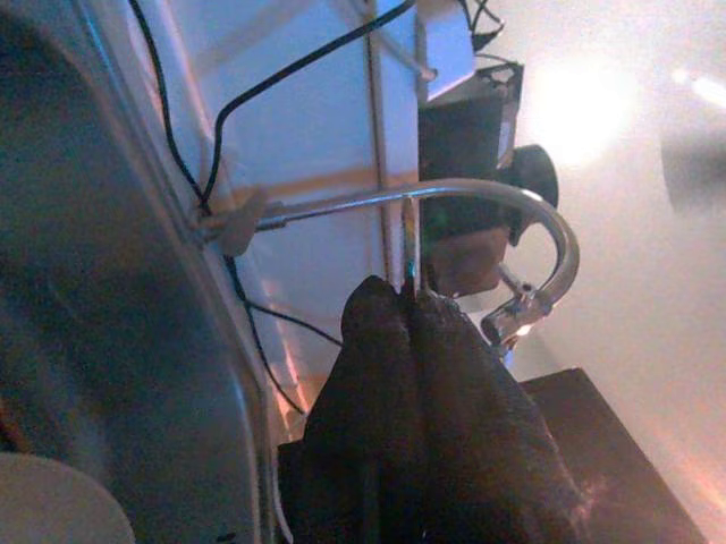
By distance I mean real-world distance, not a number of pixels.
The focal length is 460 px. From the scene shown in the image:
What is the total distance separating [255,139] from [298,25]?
110 millimetres

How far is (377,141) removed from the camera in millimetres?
478

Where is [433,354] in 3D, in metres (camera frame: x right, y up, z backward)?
(0.011, -0.013, -0.072)

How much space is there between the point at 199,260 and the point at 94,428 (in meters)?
0.214

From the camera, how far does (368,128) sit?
46.2 centimetres

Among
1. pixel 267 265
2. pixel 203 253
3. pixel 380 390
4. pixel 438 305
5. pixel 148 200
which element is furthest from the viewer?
pixel 267 265

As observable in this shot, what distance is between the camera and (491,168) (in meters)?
0.640

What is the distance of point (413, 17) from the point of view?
38.5 centimetres

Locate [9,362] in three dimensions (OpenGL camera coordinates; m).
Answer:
(-0.317, -0.080, -0.404)

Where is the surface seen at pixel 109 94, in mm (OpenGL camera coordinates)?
(-178, 124, -315)

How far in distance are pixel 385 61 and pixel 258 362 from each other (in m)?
0.409

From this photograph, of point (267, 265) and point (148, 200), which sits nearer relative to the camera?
point (148, 200)

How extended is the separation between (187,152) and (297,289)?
232mm

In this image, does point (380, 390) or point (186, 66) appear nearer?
point (380, 390)

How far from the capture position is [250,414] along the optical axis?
21.12 inches

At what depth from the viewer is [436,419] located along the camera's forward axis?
63mm

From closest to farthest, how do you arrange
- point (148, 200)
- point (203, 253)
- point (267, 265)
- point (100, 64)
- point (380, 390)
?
1. point (380, 390)
2. point (100, 64)
3. point (148, 200)
4. point (203, 253)
5. point (267, 265)

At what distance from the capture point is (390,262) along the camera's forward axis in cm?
58.9

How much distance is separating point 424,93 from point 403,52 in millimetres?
42

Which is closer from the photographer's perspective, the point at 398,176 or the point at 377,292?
the point at 377,292

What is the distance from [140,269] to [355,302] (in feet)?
1.239

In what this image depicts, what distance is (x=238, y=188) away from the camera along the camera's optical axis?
0.473 metres

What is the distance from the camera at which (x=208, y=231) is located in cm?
43.7
